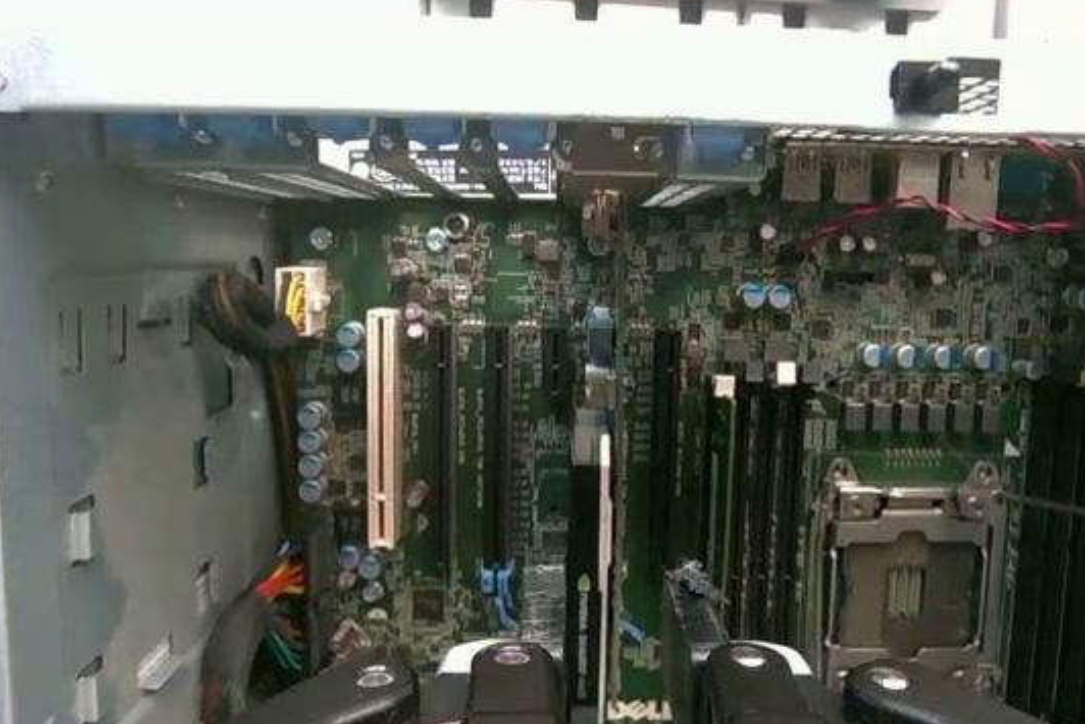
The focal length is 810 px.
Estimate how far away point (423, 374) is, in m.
0.294
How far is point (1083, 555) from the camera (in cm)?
30.7
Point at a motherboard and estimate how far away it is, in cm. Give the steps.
Position in the image: (474, 402)
Edges: (330, 526), (1029, 442)
Span in the image = sqrt((1029 - 330)^2 + (526 - 442)^2) = 704 px
Actual span ≈ 26.5 cm
Distance from the camera = focal length * actual span / span in the image = 810 * 26.5 / 704 = 30.5 cm
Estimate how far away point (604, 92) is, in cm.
14.0
